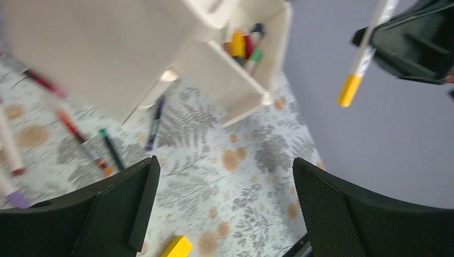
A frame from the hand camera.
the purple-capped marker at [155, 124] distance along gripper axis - 19 cm
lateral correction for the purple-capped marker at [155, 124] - Left
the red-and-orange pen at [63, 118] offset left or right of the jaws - 23 cm left
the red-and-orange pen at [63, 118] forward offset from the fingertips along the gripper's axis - 14 cm
